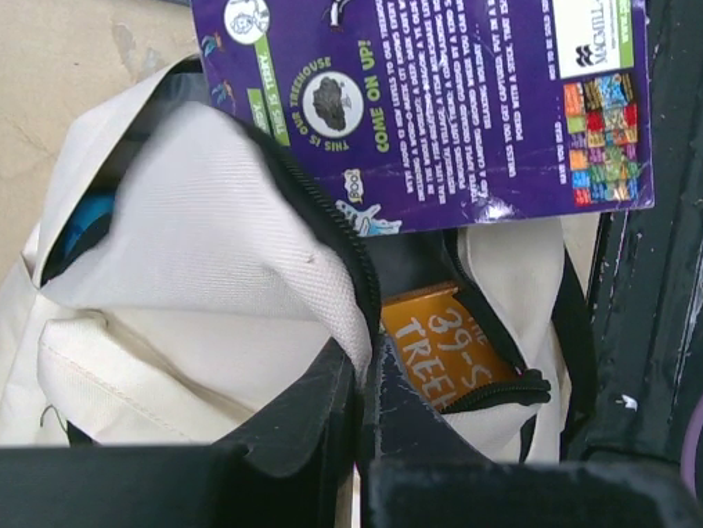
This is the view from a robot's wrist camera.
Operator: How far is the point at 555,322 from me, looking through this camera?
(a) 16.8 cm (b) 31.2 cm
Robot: (b)
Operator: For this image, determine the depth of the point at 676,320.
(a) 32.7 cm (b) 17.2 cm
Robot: (a)
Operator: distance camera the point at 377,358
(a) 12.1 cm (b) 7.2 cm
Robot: (a)
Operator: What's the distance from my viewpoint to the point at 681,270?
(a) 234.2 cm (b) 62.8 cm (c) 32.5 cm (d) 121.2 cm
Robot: (c)
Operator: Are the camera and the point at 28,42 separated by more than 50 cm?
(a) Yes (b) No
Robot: (b)
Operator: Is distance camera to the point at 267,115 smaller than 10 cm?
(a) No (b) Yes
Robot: (a)
